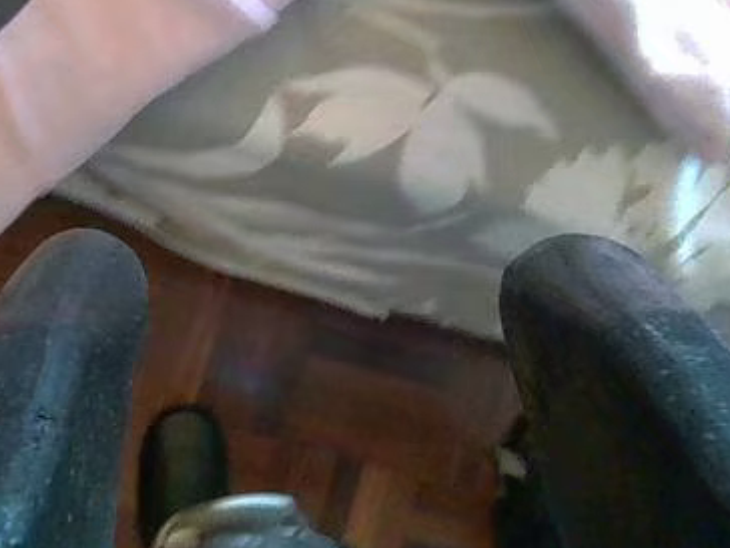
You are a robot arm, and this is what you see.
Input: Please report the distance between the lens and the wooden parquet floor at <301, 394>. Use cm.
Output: 68.2 cm
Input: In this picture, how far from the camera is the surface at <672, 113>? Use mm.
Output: 238 mm
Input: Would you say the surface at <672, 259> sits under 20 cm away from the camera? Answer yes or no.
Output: No
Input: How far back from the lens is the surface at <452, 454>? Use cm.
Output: 71.7 cm
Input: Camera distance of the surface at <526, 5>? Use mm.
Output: 233 mm
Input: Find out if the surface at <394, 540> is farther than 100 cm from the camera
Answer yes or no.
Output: No
